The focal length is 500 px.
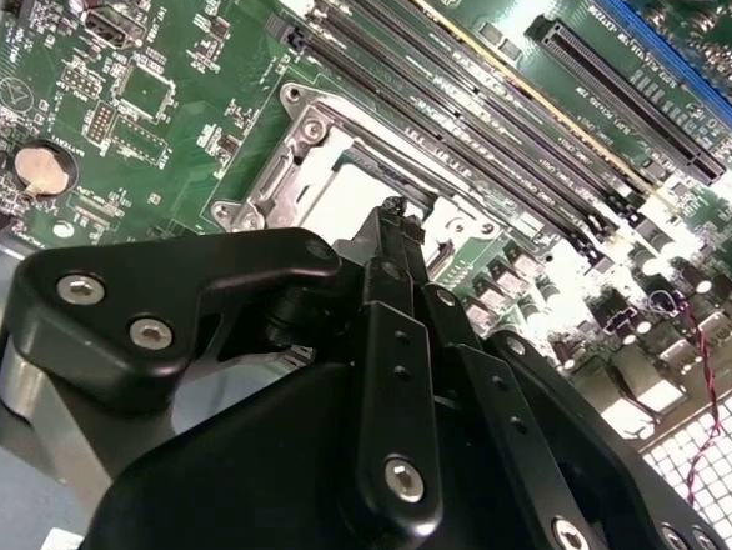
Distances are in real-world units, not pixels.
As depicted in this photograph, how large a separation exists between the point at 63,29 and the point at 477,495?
0.627 feet

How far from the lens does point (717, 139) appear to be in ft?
0.62

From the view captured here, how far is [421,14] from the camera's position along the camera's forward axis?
0.16 meters

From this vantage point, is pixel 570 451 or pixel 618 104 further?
pixel 618 104

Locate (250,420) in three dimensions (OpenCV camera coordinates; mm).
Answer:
(-16, 21, 70)

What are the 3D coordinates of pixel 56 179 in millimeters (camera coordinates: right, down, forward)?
(-120, -37, 187)

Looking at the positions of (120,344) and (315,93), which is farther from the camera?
(315,93)

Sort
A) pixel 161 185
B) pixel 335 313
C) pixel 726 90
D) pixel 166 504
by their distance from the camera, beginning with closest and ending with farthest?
pixel 166 504
pixel 335 313
pixel 726 90
pixel 161 185

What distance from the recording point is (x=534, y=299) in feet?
0.74

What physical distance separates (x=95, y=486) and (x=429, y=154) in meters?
0.16

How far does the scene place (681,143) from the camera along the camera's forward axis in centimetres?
17.9

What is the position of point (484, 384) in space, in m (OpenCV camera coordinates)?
(0.022, 0.020, 0.092)

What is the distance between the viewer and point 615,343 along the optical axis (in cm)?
23.9

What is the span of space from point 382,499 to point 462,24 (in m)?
0.16

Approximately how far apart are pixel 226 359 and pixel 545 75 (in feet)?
0.48

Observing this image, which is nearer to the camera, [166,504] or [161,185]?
[166,504]

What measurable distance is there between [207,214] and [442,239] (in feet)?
0.32

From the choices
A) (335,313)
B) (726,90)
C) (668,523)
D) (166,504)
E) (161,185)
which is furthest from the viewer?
(161,185)

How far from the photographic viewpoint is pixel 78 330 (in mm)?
65

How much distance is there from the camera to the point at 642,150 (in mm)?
190

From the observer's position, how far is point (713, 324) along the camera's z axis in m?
0.21

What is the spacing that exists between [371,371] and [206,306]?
0.03 m

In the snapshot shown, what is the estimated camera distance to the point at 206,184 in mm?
195
